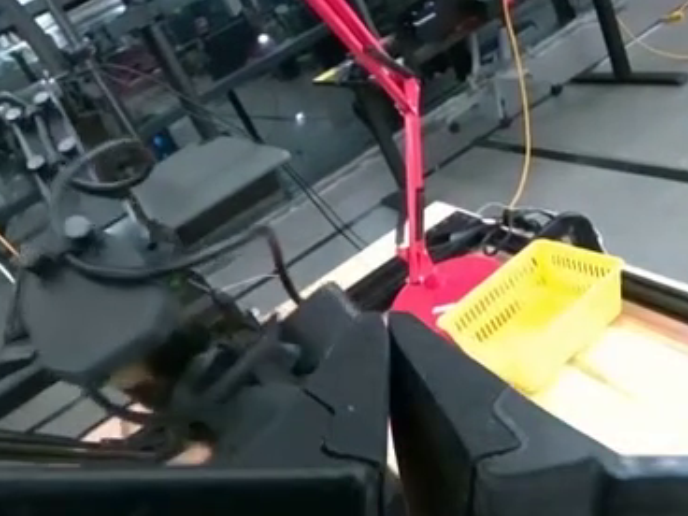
[request] what depth is the spot at pixel (554, 154) at
Measure in m. Just the number.
[reply] 3.06
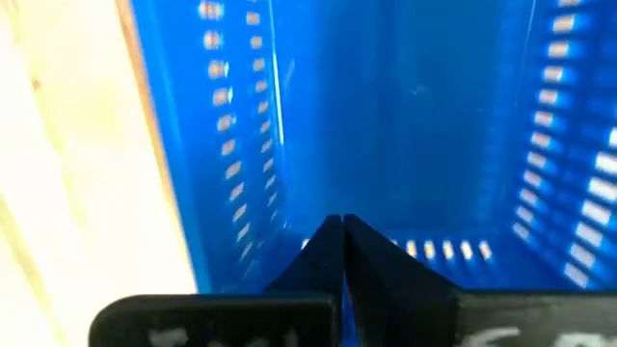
[request] what depth is the spot at pixel (153, 229) at
Measure in m. Just the number.
[reply] 0.16
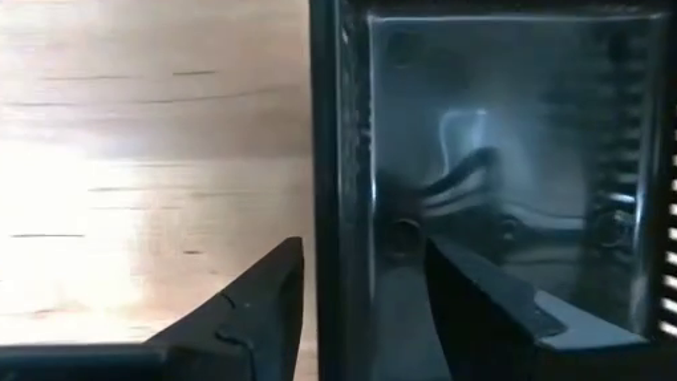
[request] what depth is the spot at pixel (76, 94) at
Measure in m. Just the number.
[reply] 0.12
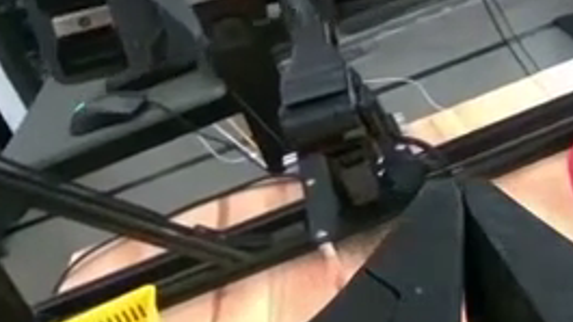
[request] what depth is the spot at pixel (111, 27) at
Measure in m. Just the number.
[reply] 0.36
